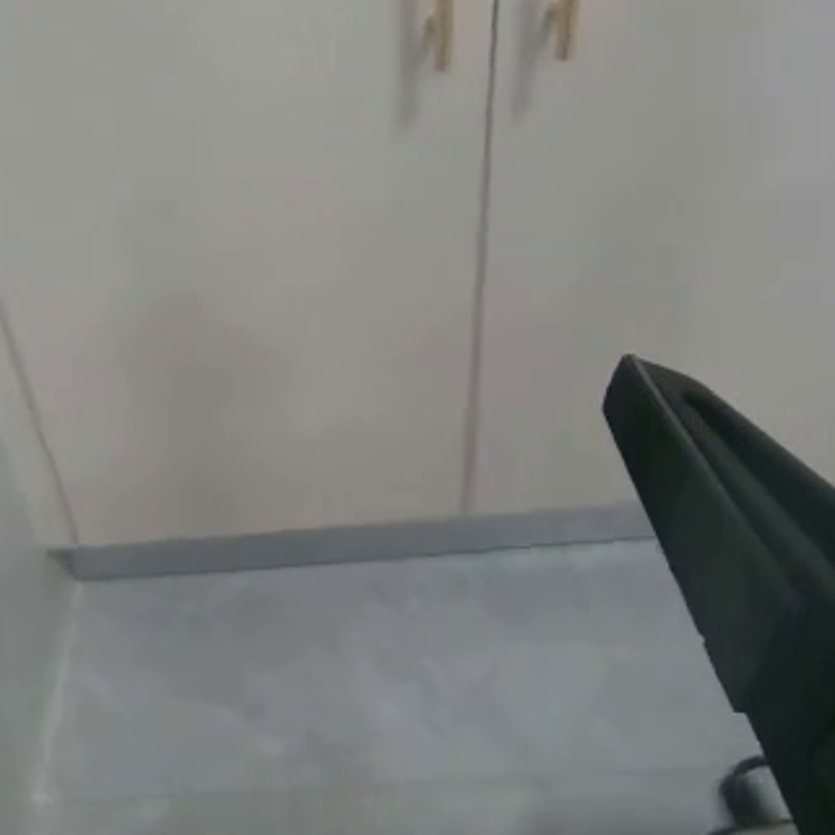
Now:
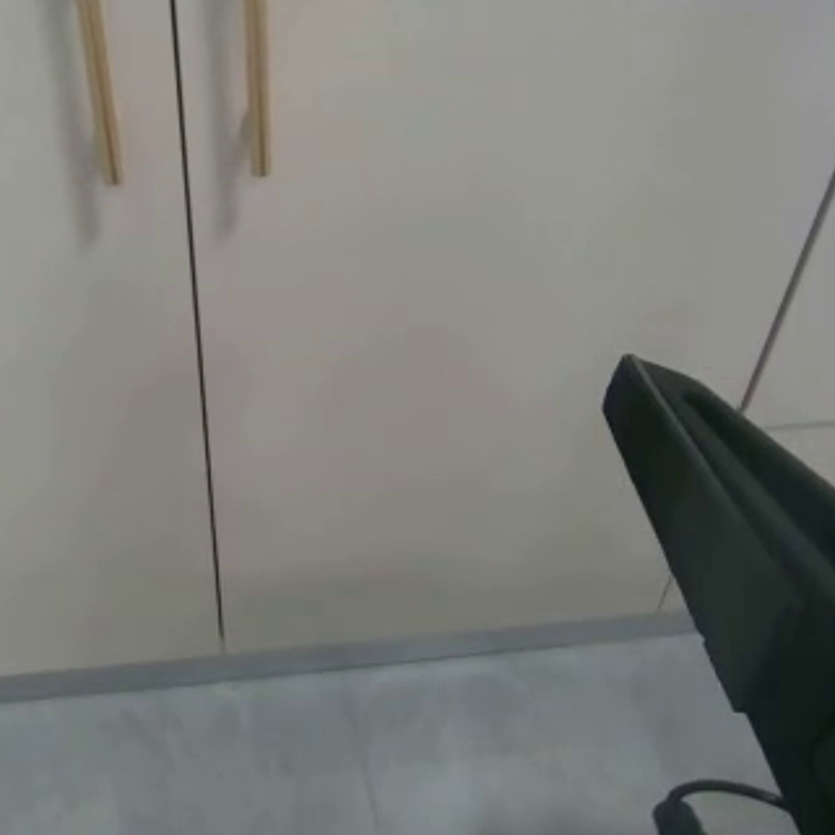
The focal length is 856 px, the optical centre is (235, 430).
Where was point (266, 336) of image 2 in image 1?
[543, 207]
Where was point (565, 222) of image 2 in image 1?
[812, 94]
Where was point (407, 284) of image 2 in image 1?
[668, 156]
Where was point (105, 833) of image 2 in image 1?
[365, 669]
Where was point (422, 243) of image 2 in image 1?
[685, 117]
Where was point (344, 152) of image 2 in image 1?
[628, 38]
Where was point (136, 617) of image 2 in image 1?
[396, 476]
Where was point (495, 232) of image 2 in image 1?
[749, 106]
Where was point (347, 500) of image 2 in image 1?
[593, 362]
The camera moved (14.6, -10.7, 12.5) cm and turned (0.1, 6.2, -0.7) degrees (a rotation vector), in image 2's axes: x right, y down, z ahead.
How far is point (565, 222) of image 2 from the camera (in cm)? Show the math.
Same point in image 1: (812, 94)
Lens distortion: too large to triangulate
Depth by eye ~ 51.6 cm
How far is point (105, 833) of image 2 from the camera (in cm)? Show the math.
Same point in image 1: (365, 669)
Lens distortion: small
Without the rotation = (365, 669) rotated by (-0.1, -6.2, 0.7) degrees = (269, 669)
Shift in x = 269 - 105 = 164 px
Pixels from centre = 269 - 235 = 34 px
Depth = (focal length * move right - pixels from centre * move ahead) / shift = (856 * 14.6 - 34 * 12.5) / 164 = (12497.6 - 425) / 164 = 12072.6 / 164 = 73.6 cm
